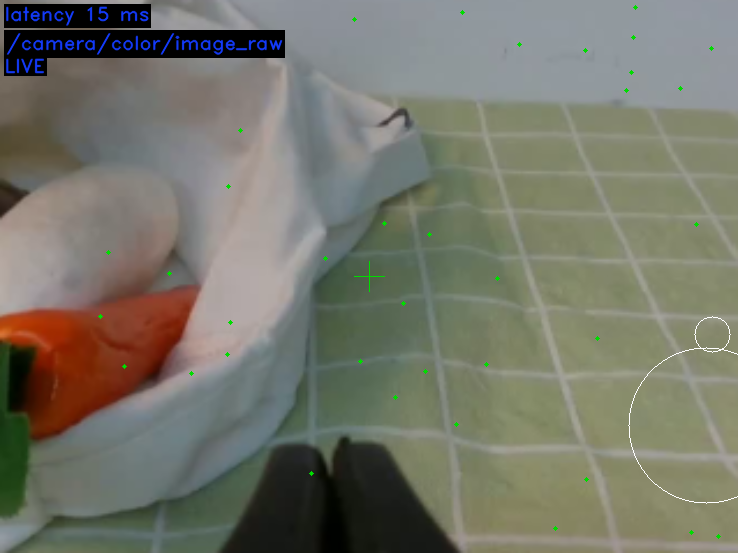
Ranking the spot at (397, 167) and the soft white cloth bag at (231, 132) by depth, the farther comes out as the spot at (397, 167).
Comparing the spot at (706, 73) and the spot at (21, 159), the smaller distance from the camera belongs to the spot at (21, 159).
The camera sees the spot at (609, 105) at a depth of 59.9 cm.
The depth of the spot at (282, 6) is 54.3 cm.
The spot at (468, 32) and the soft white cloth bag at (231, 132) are 20.4 cm apart.
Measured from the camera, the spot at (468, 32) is 56.2 cm away.
